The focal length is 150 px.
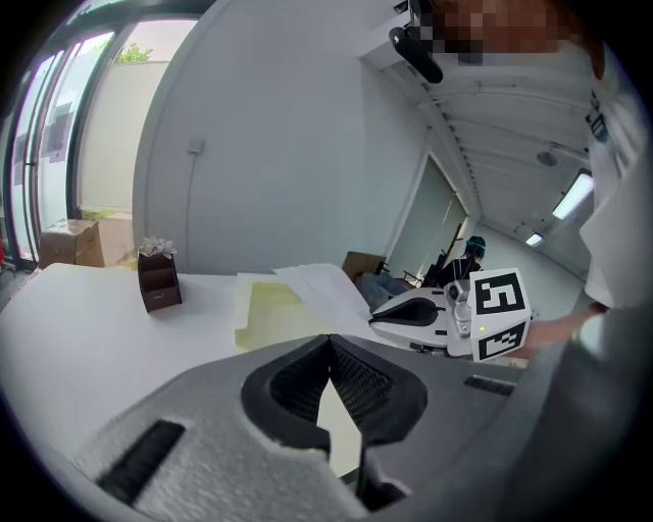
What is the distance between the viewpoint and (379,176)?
50.46 inches

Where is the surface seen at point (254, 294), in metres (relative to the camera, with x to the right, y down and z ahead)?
(-0.221, 0.102, 0.434)

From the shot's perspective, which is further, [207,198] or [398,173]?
[398,173]

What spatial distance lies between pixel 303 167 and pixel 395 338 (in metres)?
1.092

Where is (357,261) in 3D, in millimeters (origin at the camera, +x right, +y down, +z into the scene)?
(316, 10, 1600)

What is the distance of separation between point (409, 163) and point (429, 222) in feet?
4.455

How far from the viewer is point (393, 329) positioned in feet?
0.573

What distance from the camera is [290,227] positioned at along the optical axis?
1098 millimetres

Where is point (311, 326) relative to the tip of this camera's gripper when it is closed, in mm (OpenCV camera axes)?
(-55, 141, 318)

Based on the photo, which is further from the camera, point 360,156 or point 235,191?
point 360,156

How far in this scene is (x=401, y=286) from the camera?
1.637 m

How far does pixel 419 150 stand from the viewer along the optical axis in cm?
139.7

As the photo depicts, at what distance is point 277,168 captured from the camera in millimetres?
869

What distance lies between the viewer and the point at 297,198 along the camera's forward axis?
1025mm

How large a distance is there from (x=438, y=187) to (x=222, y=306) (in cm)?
308.8

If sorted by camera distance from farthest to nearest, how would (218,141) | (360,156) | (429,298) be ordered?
(360,156) → (218,141) → (429,298)

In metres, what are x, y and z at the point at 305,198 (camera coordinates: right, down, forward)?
(-0.158, -0.448, 1.052)

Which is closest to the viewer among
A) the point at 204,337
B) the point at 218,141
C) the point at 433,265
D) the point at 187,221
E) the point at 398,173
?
the point at 204,337

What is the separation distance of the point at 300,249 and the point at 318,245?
0.543ft

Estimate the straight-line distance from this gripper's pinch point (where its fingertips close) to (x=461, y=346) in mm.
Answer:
149

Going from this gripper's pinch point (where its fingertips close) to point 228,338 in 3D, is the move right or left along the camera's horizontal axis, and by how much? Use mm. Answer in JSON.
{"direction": "left", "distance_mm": 239}

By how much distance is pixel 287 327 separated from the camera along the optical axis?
39.7 cm

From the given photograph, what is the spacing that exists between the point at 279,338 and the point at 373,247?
149.9 centimetres

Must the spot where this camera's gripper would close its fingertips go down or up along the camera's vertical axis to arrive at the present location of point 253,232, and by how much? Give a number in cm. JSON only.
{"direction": "up", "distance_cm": 24.2}

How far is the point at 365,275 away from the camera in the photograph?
62.33 inches

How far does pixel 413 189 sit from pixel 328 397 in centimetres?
201.9
